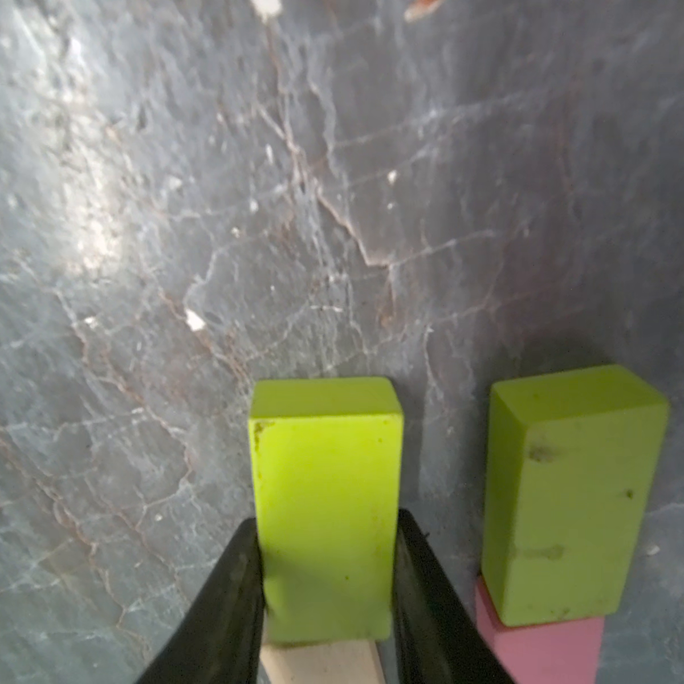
Question: how far to the tan block at [321, 659] from the fingertips
Answer: Distance is 1.2 in.

Question: Which is closer to the end-of-arm tool, the green block at [326, 456] or the pink block at [543, 648]?
Answer: The green block.

